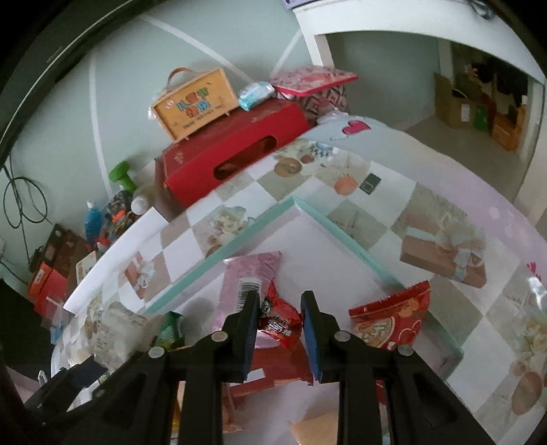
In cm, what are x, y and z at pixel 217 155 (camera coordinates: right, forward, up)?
(-12.2, 39.0, 17.4)

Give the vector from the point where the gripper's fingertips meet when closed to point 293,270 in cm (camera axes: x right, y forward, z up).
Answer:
(1.5, 8.3, 0.7)

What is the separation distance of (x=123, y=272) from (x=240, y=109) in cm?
48.4

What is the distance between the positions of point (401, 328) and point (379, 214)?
136mm

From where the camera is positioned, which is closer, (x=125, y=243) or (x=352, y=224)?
(x=352, y=224)

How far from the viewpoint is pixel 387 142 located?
0.269 metres

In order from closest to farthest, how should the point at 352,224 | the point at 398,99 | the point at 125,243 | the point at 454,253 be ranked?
the point at 454,253 → the point at 352,224 → the point at 125,243 → the point at 398,99

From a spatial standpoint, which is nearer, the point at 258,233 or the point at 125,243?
the point at 258,233

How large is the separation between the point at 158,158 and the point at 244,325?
0.633m

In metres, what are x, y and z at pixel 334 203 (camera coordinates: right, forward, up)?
(0.068, 0.240, 0.045)

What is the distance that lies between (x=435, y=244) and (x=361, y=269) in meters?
0.078

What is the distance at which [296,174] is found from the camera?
294 mm

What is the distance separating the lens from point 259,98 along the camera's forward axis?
1.409 feet

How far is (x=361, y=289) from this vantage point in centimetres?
17.6

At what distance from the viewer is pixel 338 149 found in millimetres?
274

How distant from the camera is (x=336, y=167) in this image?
26.7 centimetres

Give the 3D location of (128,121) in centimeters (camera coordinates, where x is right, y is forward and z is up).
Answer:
(-42.4, 41.4, 34.1)

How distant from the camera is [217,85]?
408 millimetres

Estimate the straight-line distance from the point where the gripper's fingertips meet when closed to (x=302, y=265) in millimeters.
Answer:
88

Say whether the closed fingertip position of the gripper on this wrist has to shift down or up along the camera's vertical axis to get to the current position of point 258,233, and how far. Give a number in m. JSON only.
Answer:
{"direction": "up", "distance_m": 0.046}

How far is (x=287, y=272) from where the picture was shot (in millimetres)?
214

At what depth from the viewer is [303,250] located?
0.221m

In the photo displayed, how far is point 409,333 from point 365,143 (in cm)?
28.2

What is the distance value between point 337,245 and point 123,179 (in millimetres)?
600

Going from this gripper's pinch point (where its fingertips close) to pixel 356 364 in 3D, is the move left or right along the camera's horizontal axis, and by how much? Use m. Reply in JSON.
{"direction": "right", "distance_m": 0.027}

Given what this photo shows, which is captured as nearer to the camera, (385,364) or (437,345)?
(385,364)

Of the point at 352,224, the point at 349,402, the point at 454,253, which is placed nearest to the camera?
the point at 349,402
